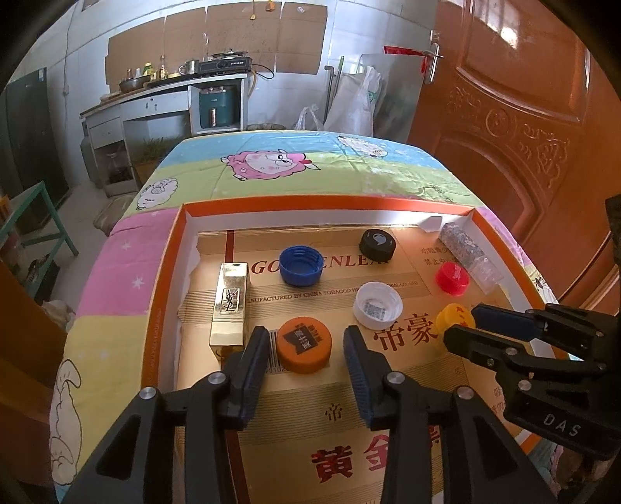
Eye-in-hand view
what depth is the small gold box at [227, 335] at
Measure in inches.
4.4 inches.
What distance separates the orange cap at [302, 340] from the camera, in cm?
11.9 centimeters.
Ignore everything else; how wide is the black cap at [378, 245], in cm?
2.8 centimeters.
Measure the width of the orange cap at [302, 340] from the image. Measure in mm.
28 millimeters.
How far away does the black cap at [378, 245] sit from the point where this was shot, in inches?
7.2 inches.
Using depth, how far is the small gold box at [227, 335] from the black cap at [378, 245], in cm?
13.0 centimeters.
